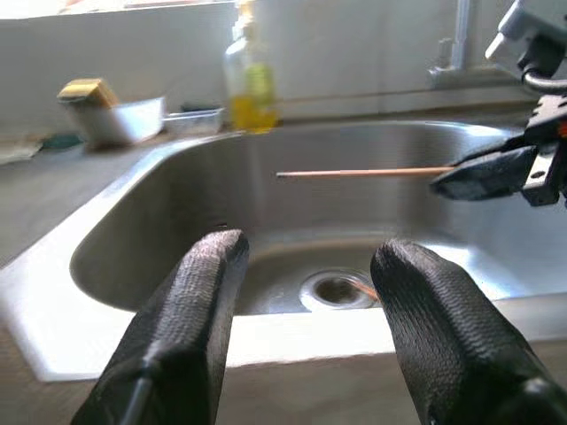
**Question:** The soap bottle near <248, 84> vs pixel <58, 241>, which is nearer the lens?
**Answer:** pixel <58, 241>

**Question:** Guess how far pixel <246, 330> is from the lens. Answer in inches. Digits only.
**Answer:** 5.6

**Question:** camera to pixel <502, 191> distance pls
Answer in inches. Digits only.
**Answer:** 8.3

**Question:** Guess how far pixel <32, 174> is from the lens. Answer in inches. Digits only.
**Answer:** 16.4

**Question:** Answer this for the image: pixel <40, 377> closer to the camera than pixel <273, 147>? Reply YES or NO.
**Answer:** YES

